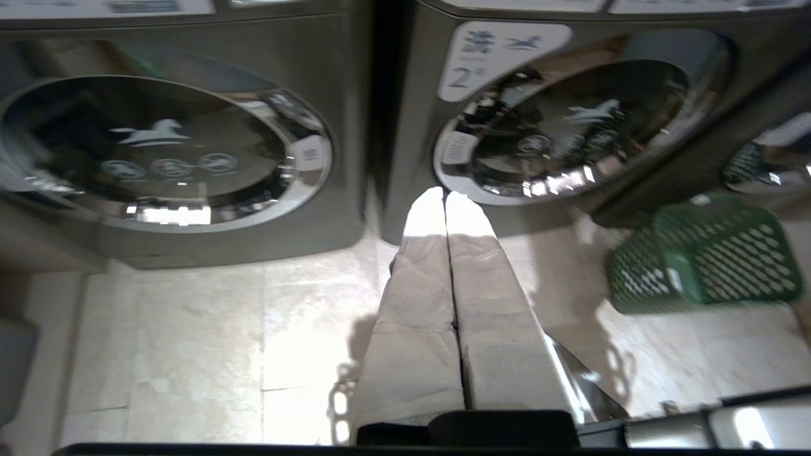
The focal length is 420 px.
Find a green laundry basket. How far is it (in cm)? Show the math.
Position in the image: (703, 253)
Edge pixels: (698, 200), (706, 307)
Size in the image = sqrt((706 - 698)**2 + (307 - 200)**2) = 107 px
Physical size ~ 30.4 cm
Distance = focal length * physical size / size in the image = 420 * 30.4 / 107 = 119.3 cm
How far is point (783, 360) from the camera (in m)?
1.329
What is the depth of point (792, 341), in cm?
135.7
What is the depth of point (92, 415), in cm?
101.8
